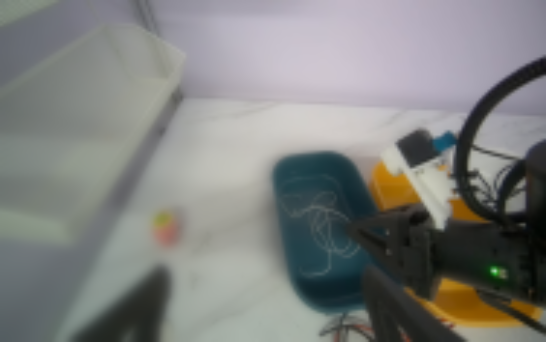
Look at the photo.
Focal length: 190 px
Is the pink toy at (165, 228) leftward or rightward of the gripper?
Left.
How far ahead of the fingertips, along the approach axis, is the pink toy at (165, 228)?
About 17 cm.
